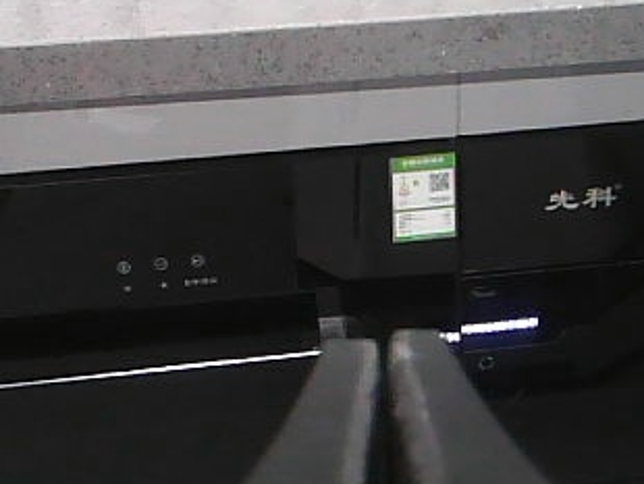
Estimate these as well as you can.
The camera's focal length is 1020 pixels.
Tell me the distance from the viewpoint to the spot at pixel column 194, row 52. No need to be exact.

62 cm from the camera.

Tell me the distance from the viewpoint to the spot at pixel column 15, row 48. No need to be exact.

61 cm from the camera.

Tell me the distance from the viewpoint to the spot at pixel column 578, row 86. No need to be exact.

66 cm from the camera.

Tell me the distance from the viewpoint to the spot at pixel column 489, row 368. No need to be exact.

77 cm from the camera.

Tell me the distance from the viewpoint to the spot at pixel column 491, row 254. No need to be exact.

72 cm from the camera.

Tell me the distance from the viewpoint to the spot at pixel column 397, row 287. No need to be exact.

73 cm from the camera.

